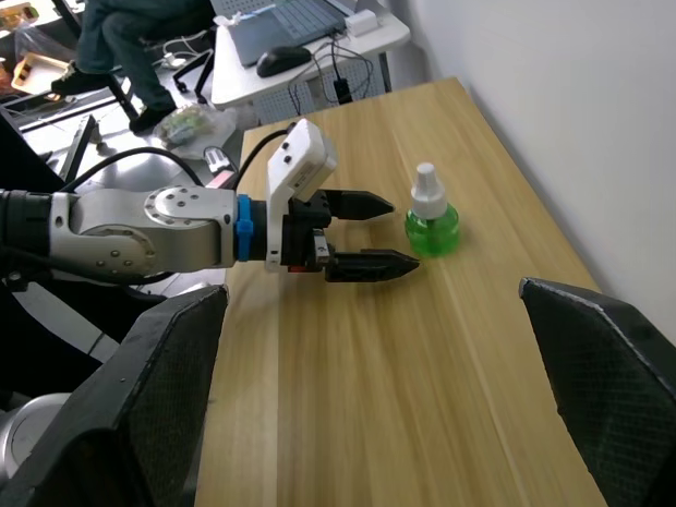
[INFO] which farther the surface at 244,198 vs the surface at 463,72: surface at 463,72
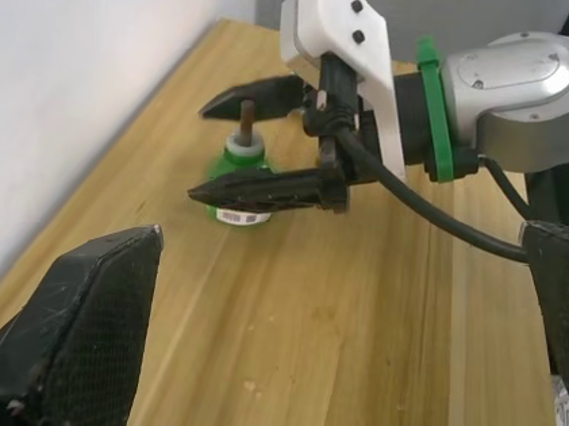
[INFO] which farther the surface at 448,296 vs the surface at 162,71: surface at 162,71
